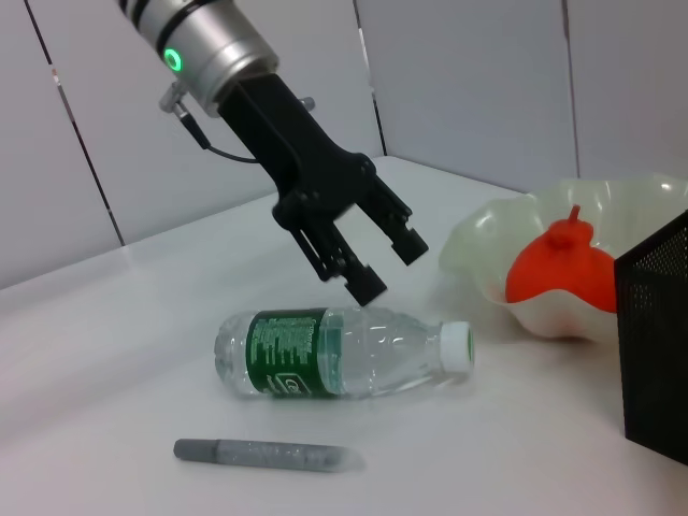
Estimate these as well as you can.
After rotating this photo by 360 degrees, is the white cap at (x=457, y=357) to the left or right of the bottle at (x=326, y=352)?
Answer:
right
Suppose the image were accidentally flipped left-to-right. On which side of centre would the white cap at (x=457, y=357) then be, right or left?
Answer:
left
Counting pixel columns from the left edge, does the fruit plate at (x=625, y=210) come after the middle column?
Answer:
yes
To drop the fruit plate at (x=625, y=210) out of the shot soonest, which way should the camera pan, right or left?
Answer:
left
